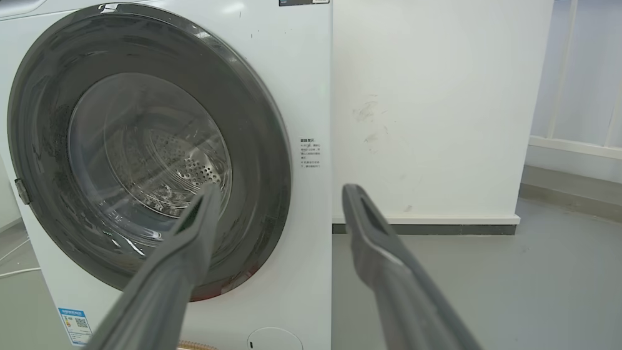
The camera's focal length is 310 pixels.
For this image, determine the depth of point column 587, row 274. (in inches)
38.1 inches
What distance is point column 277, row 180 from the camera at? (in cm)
43.2 centimeters
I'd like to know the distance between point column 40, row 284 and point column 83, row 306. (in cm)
49.9 centimeters
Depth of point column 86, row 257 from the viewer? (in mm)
518 millimeters
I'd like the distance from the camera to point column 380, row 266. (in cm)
8.0 centimeters
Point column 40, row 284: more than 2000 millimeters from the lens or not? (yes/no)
no
